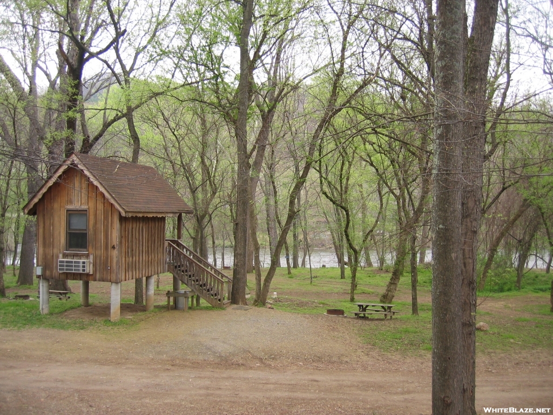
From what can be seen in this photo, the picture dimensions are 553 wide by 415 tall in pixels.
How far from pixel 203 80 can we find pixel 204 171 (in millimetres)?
7358

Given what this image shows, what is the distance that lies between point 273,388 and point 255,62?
12.5 m

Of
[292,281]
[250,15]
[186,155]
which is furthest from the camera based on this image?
[292,281]

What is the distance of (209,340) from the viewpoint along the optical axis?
11.1 meters

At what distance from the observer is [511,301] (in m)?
21.3

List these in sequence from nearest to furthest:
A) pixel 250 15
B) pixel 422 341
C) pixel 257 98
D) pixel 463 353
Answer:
pixel 463 353
pixel 422 341
pixel 250 15
pixel 257 98

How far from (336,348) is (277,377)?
2.69 meters

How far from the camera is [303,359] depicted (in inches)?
402

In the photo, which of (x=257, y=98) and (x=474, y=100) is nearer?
(x=474, y=100)

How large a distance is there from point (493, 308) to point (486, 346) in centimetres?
874

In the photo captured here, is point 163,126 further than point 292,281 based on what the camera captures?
No

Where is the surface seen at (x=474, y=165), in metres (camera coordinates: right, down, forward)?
(2.97, -0.63, 5.83)

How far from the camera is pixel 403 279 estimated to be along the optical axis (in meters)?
30.9

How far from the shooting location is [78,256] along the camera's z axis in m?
12.8

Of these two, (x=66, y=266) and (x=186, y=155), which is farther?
(x=186, y=155)

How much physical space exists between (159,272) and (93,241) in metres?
3.02

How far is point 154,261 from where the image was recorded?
14.6 metres

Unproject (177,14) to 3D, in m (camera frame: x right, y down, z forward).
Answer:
(-4.12, -8.00, 16.14)

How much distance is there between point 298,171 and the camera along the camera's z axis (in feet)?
29.1

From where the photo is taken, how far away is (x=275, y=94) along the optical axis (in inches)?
761

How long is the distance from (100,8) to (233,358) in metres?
15.2

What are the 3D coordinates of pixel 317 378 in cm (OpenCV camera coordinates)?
(96, 395, 898)

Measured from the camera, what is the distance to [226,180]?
2586 cm
